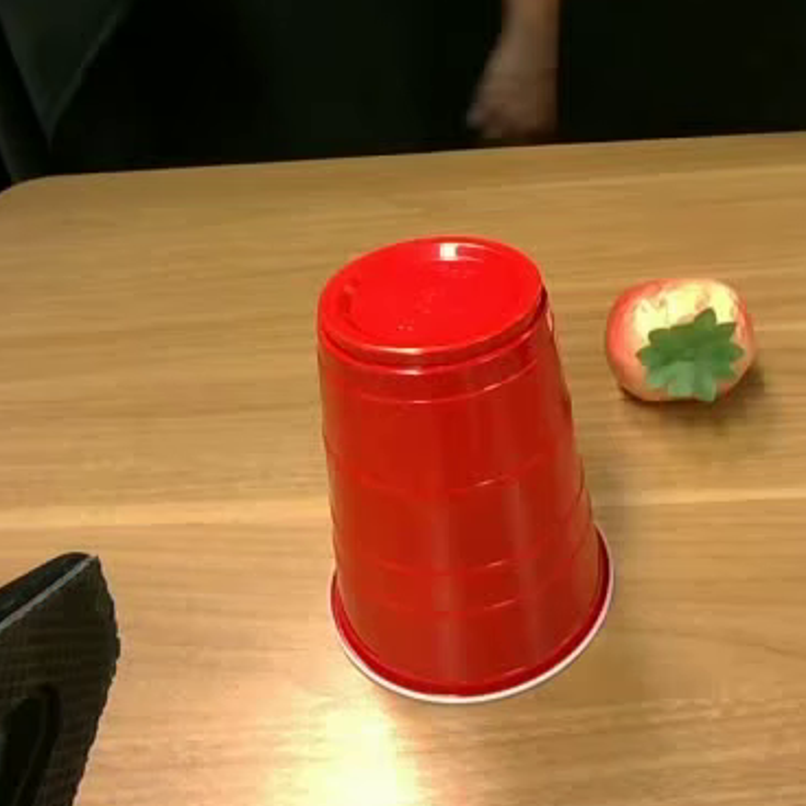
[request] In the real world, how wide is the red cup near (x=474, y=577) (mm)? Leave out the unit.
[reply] 69
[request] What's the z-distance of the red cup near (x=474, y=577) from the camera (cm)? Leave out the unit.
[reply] 23.4
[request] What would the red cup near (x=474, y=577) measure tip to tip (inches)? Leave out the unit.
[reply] 5.3
